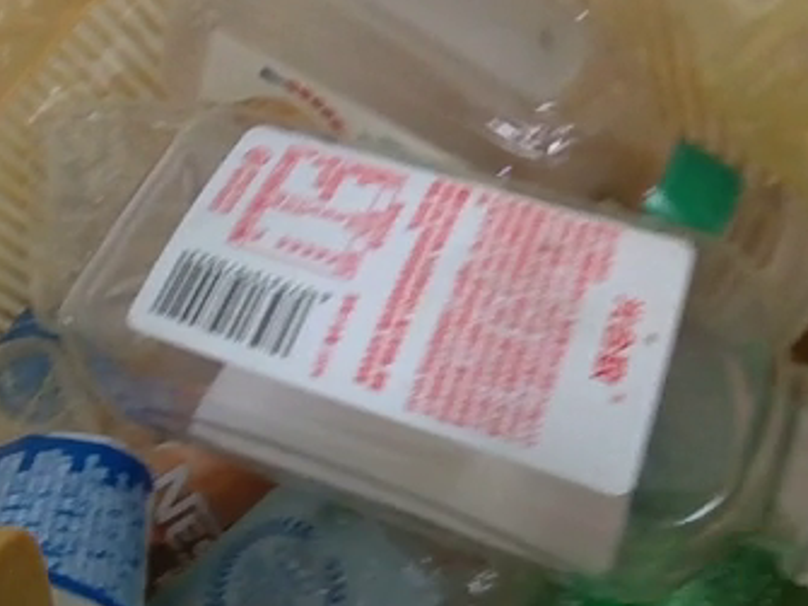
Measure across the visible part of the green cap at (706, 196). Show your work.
Real size ≈ 1.8 cm
Opposite edges: (664, 175), (733, 210)
Size in pixels = √((733 − 664)² + (210 − 175)²) = 77 px
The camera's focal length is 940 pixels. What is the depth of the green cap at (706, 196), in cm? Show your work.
Distance = focal length × real size / size in pixels = 940 × 1.8 / 77 = 22.0 cm
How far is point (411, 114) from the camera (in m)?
0.20
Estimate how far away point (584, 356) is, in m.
0.16
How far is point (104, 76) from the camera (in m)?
0.27
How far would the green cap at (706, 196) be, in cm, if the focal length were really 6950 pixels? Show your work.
Distance = focal length × real size / size in pixels = 6950 × 1.8 / 77 = 162.5 cm
